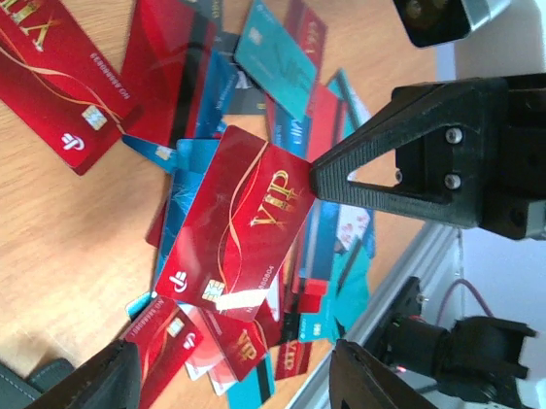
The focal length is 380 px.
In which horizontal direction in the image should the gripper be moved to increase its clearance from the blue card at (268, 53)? Left
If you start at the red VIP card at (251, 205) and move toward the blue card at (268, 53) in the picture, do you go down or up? Up
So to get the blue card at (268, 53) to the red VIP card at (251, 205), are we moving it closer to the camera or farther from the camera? Closer
